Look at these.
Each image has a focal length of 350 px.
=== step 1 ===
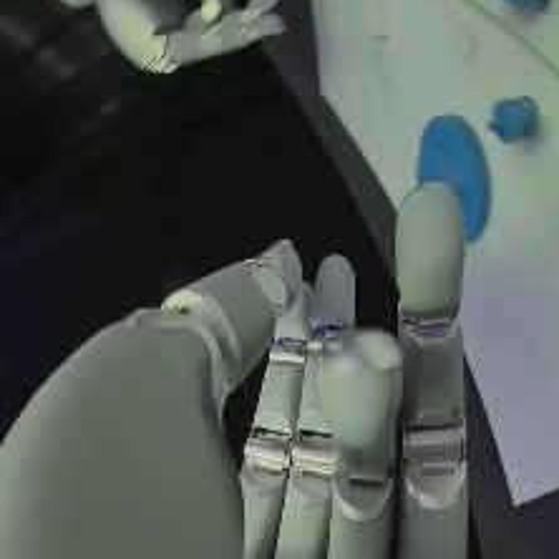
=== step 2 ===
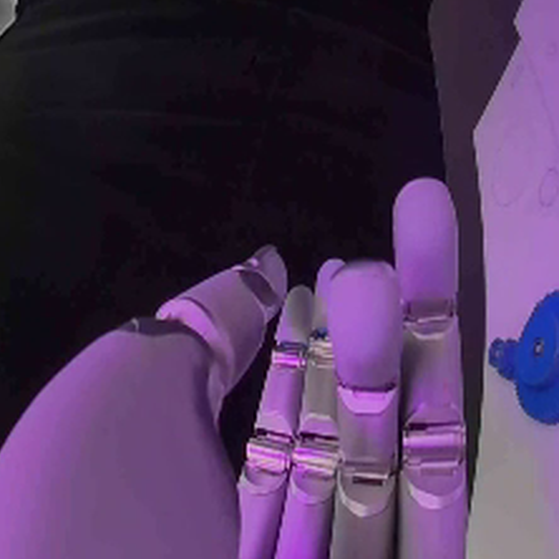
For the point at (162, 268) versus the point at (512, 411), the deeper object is the point at (162, 268).
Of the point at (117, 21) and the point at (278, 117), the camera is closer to the point at (278, 117).
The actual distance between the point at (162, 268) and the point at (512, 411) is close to 56.5 cm.
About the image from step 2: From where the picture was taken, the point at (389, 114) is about 77.2 cm away.
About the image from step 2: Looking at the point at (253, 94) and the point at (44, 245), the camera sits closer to the point at (44, 245).
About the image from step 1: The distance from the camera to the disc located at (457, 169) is 18.5 cm.
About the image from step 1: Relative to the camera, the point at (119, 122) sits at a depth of 100.2 cm.
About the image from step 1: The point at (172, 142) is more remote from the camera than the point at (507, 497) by 70.1 cm.
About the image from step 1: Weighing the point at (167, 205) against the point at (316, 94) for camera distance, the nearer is the point at (316, 94).
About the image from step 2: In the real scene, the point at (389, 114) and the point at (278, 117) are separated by 25.2 cm, point to point.
